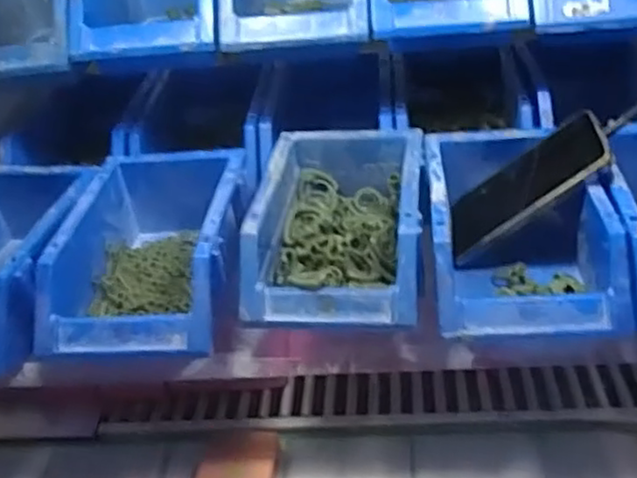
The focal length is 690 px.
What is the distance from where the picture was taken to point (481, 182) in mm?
558

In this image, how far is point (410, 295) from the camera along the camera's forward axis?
18.16 inches

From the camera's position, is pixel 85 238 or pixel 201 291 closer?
pixel 201 291

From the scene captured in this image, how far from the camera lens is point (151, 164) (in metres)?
0.589

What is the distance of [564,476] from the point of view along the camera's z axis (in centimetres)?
50.4

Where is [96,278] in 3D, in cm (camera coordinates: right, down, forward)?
(-16.9, 2.8, 54.0)

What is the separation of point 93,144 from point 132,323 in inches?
12.80

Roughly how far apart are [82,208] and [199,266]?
124mm

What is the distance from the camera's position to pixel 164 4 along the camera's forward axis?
2.290 ft

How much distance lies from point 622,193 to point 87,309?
15.50 inches

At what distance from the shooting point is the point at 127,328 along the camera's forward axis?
1.572 feet

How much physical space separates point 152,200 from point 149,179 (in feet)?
0.070

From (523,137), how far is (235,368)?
0.928 feet

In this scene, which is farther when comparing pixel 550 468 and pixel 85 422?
pixel 85 422

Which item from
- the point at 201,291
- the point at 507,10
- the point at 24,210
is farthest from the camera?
the point at 24,210

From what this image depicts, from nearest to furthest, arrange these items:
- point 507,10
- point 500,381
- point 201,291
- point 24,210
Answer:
point 201,291, point 507,10, point 500,381, point 24,210

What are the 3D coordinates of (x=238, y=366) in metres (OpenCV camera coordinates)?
(-0.056, 0.086, 0.499)

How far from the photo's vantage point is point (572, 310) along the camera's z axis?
1.454 feet

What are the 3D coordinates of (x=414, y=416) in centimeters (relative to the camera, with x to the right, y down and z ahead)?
(7.7, 13.9, 57.1)

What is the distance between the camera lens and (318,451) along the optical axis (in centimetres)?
55.0

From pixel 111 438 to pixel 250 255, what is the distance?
0.726 feet

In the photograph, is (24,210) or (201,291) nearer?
(201,291)

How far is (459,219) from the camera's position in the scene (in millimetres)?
565
